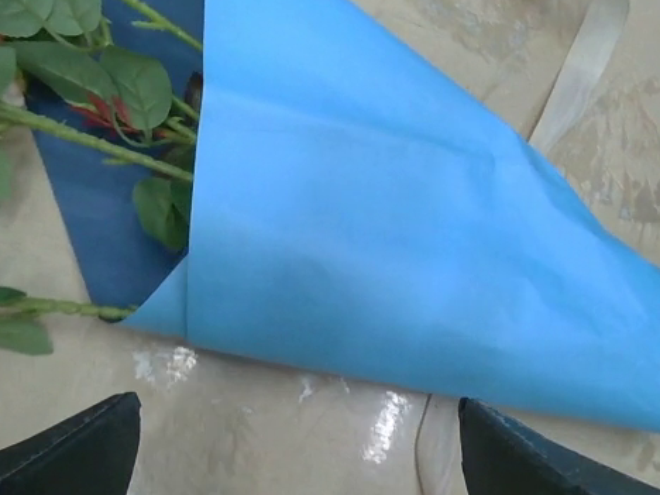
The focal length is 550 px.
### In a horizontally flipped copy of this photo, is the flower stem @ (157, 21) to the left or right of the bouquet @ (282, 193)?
right

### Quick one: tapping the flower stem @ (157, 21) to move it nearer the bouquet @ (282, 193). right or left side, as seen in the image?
left

